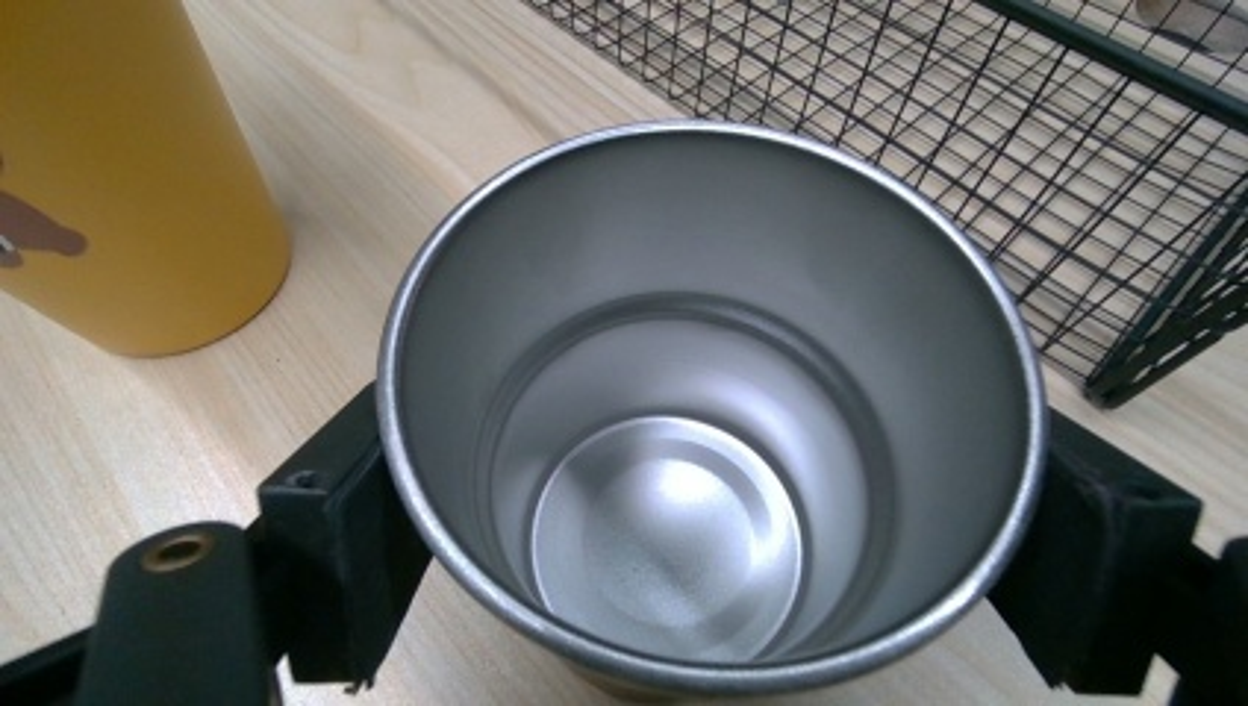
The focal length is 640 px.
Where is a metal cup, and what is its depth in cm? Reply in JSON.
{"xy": [713, 392], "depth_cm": 12.4}
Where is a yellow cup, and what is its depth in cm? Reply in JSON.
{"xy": [145, 245], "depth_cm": 13.9}
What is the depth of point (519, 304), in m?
0.095
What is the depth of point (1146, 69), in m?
0.117
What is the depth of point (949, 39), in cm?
25.7
